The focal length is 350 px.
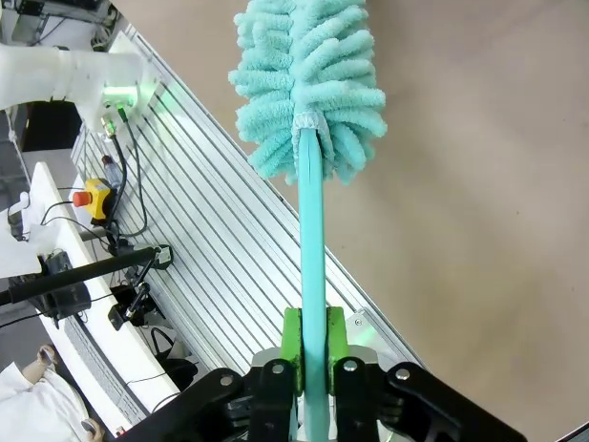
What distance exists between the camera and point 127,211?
2.486ft

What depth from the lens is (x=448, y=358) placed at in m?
0.330

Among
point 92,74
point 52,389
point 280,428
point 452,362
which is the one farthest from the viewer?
point 52,389

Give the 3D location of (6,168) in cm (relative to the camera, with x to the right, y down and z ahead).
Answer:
(-328.4, -61.6, 290.7)

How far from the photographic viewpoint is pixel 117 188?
0.753 metres

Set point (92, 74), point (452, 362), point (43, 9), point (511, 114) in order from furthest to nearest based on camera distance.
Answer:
1. point (43, 9)
2. point (92, 74)
3. point (452, 362)
4. point (511, 114)

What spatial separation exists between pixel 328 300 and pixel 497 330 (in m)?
0.291

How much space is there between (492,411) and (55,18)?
246.1cm

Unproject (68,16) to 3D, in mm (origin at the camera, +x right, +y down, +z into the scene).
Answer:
(-1359, -1238, 1487)

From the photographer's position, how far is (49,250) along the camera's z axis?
2.549 ft

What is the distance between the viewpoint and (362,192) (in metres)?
0.350

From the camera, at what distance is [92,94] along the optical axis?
58.8 cm

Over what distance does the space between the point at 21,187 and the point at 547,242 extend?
14.053 ft

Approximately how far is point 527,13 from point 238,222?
21.08 inches

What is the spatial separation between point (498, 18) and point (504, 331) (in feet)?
1.034

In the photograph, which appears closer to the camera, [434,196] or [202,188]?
[434,196]

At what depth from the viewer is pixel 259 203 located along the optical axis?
581 millimetres

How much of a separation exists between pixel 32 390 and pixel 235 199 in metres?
1.371

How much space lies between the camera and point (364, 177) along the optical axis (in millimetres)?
346

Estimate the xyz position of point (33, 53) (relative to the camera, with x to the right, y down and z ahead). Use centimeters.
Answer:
(-45.9, -29.7, 43.0)

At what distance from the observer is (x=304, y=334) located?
122mm

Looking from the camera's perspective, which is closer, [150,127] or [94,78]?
[94,78]

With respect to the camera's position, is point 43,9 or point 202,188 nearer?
point 202,188
